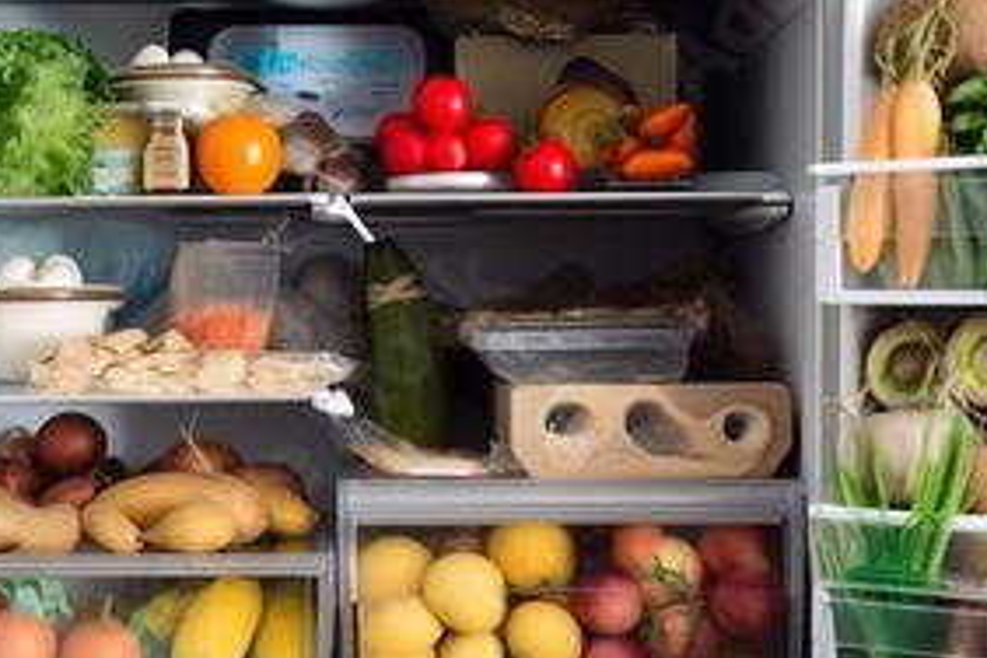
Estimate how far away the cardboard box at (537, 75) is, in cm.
241.2
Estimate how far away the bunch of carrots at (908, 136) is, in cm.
187.8
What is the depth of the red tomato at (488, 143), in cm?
223.6
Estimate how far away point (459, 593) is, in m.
2.109
